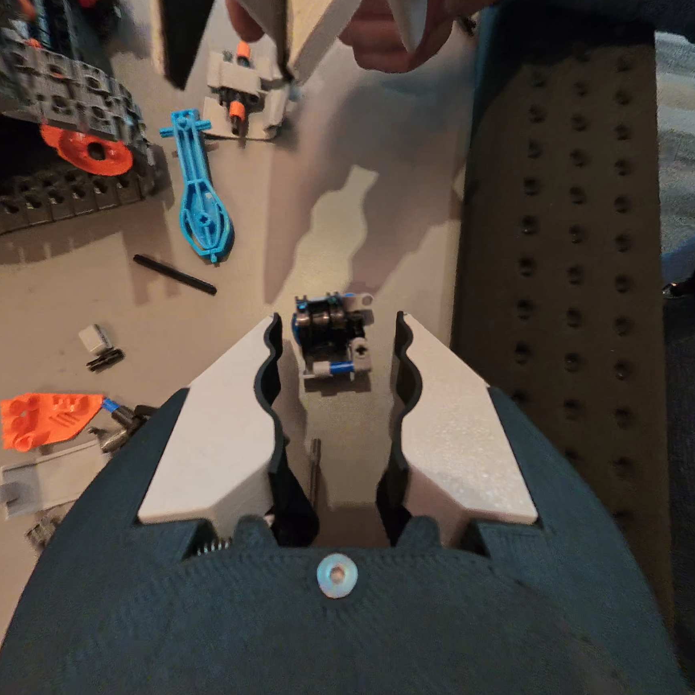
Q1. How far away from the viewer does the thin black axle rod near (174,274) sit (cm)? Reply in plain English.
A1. Around 16.9 centimeters.

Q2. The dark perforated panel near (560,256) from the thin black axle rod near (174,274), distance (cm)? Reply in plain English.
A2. 19.5 centimeters or so.

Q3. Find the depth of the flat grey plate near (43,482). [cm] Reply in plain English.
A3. 15.0 centimeters, roughly.

